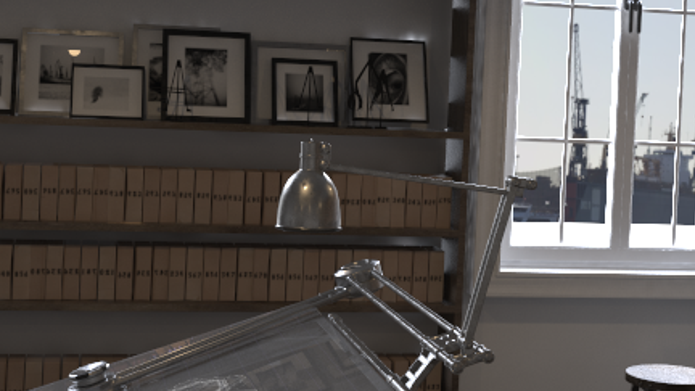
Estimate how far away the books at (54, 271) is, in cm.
590.1
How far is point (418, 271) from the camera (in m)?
6.240
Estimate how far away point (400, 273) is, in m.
6.223
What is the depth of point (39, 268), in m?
5.856
